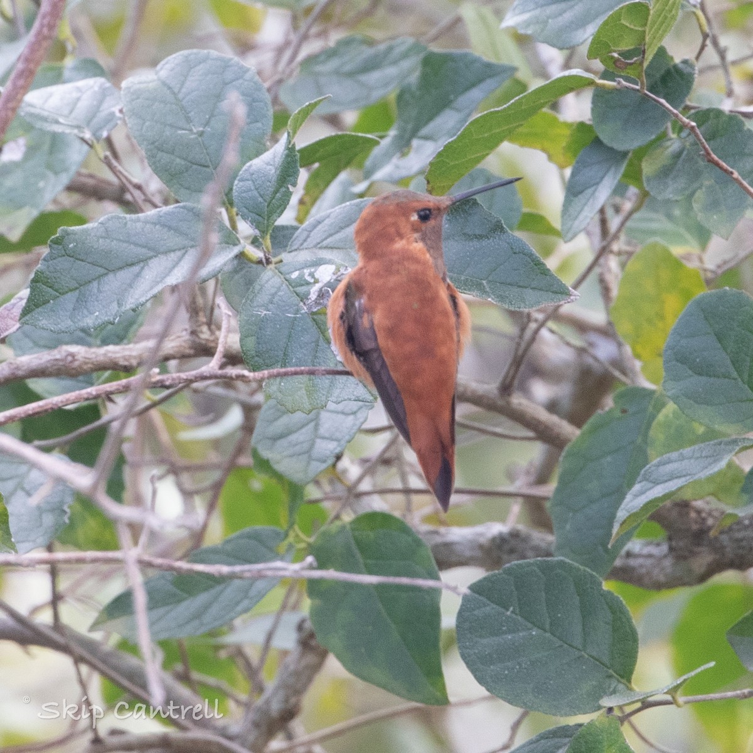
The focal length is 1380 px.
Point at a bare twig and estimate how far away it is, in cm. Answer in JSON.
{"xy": [186, 286], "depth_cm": 27.0}
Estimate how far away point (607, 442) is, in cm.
40.6
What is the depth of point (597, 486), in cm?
40.0
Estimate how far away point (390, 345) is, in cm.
40.4
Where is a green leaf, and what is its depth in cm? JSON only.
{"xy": [119, 266], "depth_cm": 35.5}
